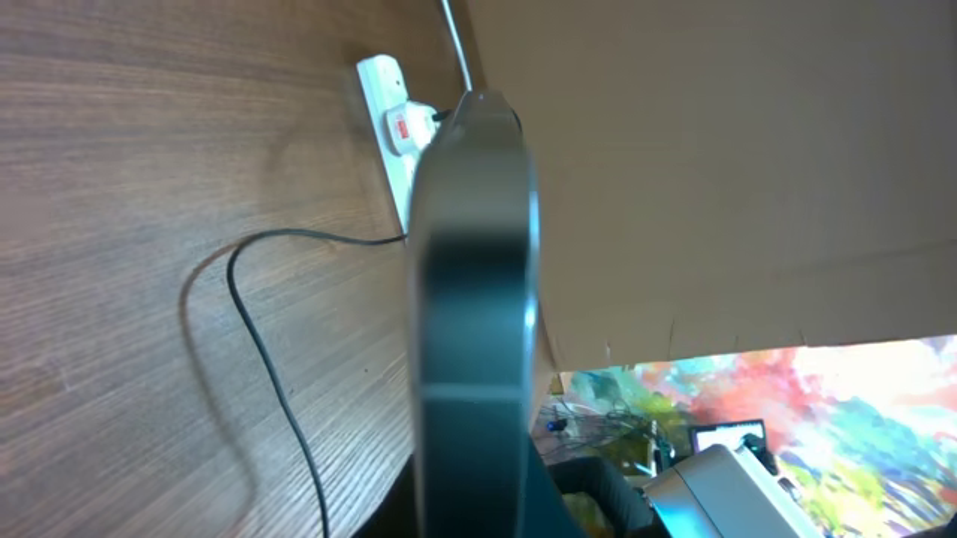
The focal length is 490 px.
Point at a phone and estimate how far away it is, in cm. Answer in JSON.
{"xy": [471, 284], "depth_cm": 5.3}
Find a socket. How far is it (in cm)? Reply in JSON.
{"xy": [385, 81], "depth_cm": 49.3}
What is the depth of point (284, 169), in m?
0.381
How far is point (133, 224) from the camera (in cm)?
26.9
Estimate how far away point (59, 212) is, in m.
0.237
